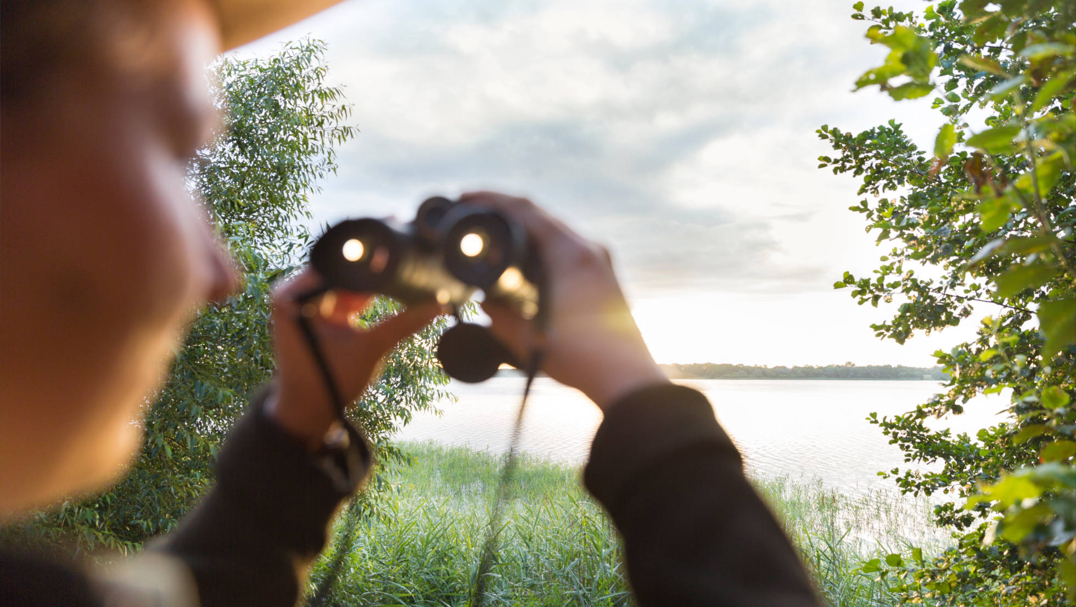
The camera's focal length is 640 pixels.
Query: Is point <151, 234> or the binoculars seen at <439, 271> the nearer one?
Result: Point <151, 234>.
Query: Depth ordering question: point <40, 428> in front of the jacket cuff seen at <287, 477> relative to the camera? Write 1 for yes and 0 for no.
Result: 1
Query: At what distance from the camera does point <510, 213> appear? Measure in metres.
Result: ~0.437 m.
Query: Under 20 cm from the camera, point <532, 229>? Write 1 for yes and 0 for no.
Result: 0
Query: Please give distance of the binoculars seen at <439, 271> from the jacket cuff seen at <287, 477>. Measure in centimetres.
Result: ~17.7 cm.
